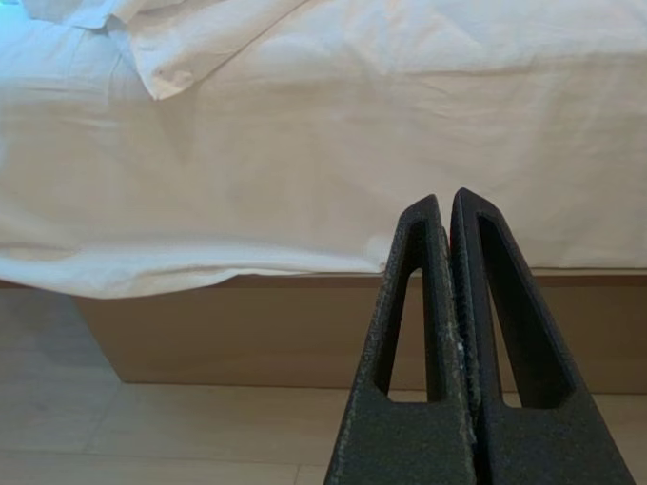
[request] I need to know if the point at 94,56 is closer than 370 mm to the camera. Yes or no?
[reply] no
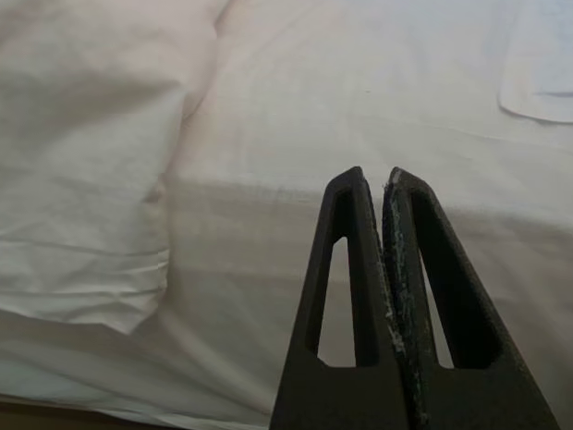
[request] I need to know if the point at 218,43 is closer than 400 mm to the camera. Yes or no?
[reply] no
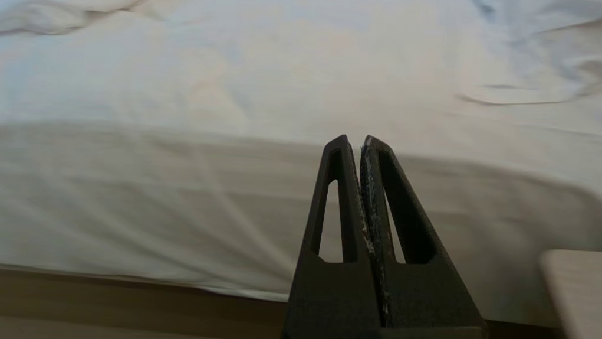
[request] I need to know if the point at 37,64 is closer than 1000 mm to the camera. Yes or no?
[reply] yes
